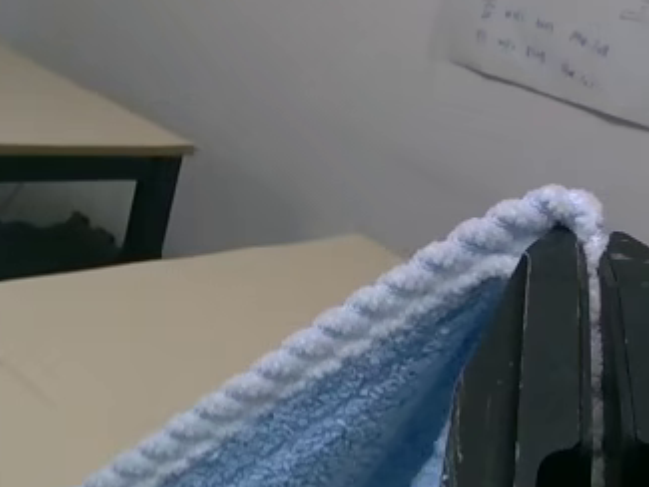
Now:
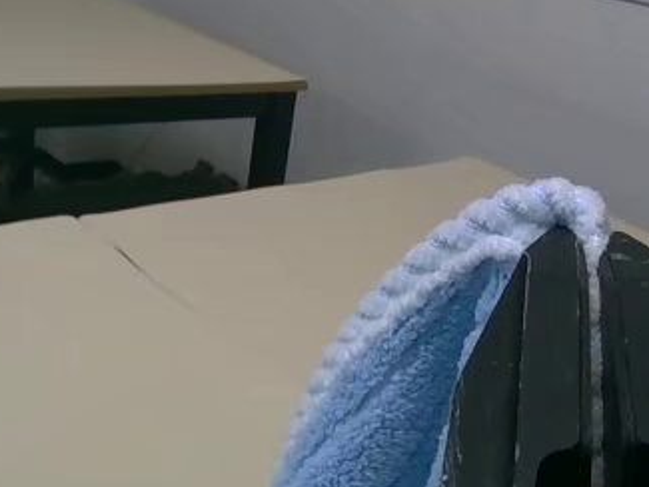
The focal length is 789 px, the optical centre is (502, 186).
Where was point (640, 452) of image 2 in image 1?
on the gripper
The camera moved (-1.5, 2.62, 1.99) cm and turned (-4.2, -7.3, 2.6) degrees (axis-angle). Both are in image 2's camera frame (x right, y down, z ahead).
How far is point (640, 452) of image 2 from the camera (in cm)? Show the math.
Same point in image 1: it moves with the camera, so can't triangulate
Depth ≈ 7.9 cm
